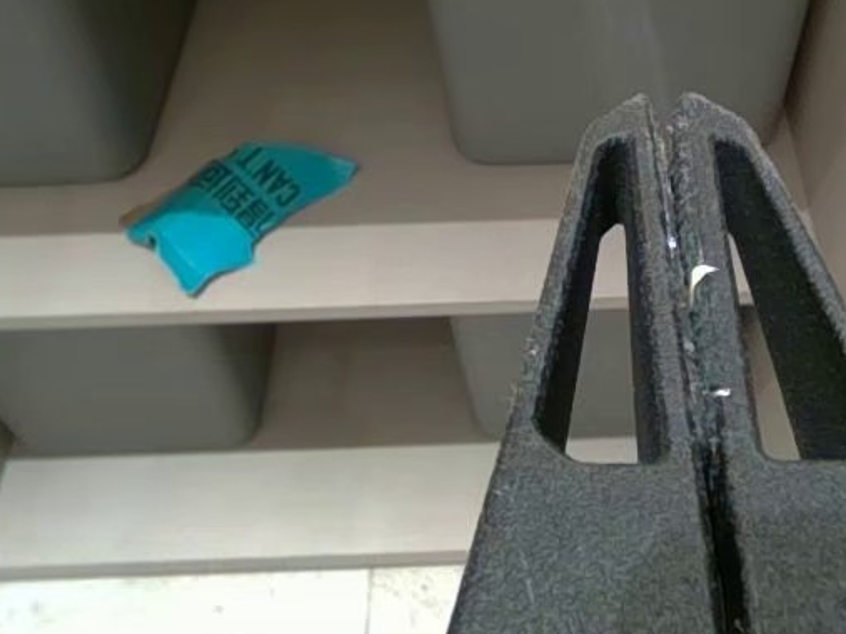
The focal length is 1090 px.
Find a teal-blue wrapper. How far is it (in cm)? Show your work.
Position in the image: (206, 229)
Edges: (166, 263), (310, 150)
Size in the image = √((310 − 166)² + (263 − 150)²) = 183 px
True size ≈ 12.3 cm
Depth = focal length × true size / size in the image = 1090 × 12.3 / 183 = 73.3 cm
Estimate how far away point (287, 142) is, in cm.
78.7
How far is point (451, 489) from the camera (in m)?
1.036
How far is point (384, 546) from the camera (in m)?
1.000
